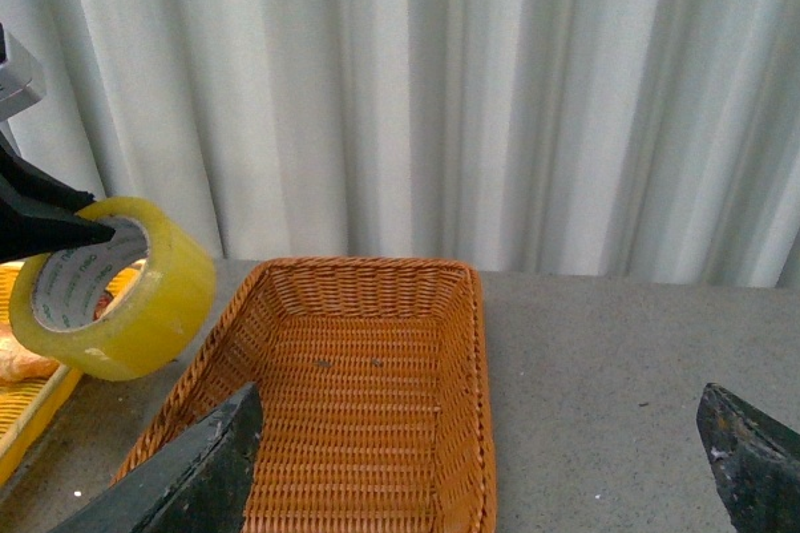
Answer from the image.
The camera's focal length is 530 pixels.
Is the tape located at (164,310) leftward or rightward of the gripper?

left

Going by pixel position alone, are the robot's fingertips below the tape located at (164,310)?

yes

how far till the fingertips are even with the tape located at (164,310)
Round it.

about 7 inches

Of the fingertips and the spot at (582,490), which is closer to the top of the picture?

the fingertips

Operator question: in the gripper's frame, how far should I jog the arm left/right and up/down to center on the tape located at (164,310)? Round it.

6 inches to the left, 4 inches down

